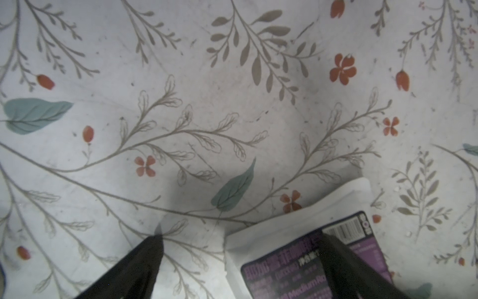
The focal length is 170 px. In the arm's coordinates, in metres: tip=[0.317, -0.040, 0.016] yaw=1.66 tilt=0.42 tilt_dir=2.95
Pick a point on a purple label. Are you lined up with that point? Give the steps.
Purple label: at (301, 277)
Spot straight below the gripper: (238, 241)
Offset right in the image ≈ 0.034 m
Offset up in the image ≈ -0.016 m
Image right, in the arm's axes = (cos(yaw), sin(yaw)) = (cos(1.66), sin(1.66)) = (-0.089, 0.996)
Image up, in the arm's axes = (-sin(yaw), cos(yaw)) = (-0.996, -0.089)
Move = offset right × image right + offset up × image up = 0.034 × (-0.089, 0.996) + (-0.016) × (-0.996, -0.089) = (0.013, 0.035) m
New position = tip + move = (0.317, -0.040) + (0.013, 0.035) = (0.330, -0.005) m
Distance to move = √(0.013² + 0.035²) = 0.037 m
Lined up (within 0.02 m)? 0.037 ≥ 0.02, so no
